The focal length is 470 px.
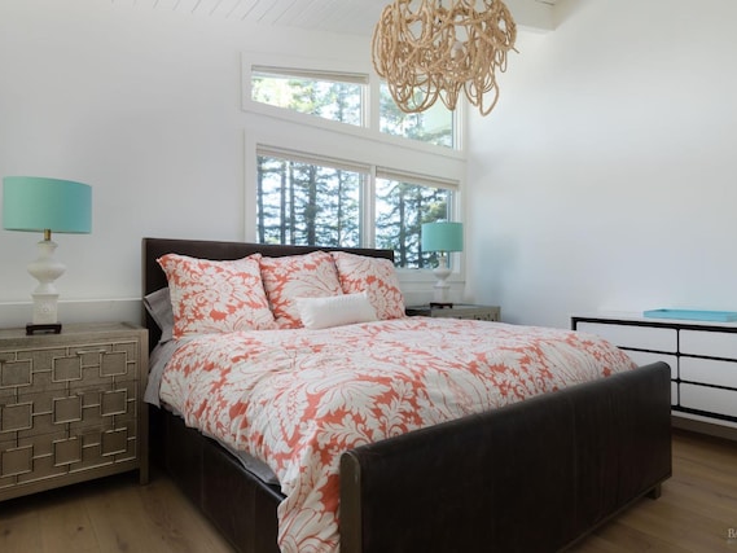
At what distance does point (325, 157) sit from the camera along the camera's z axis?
11.4ft

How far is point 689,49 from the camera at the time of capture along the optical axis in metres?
2.97

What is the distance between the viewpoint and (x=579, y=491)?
154 centimetres

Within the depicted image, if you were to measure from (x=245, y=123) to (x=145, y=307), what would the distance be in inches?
53.5

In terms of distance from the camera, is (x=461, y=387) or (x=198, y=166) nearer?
(x=461, y=387)

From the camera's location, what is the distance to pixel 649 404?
190 cm

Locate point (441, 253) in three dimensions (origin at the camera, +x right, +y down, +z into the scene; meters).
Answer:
(0.62, -0.20, 4.01)

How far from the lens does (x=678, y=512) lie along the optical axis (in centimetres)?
188

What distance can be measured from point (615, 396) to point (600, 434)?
172 mm

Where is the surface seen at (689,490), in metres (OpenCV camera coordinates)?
(1.41, 0.94, 2.08)

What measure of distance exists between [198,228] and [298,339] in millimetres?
1315

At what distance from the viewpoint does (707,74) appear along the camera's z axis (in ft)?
9.46

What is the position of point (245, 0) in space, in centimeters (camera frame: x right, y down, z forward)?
(-74, -166, 280)

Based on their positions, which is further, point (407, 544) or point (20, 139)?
point (20, 139)

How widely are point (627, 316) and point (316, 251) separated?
2.01m

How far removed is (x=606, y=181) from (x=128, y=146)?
317 cm

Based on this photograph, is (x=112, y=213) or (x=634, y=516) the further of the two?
(x=112, y=213)

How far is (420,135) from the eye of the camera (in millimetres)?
4218

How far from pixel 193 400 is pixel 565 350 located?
1.45m

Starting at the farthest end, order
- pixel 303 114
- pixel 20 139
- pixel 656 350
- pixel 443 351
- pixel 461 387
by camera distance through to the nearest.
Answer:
pixel 303 114
pixel 656 350
pixel 20 139
pixel 443 351
pixel 461 387

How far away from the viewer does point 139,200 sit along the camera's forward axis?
2.67 meters

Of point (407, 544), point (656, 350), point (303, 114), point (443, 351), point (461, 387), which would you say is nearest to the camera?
point (407, 544)

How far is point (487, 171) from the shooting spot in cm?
427
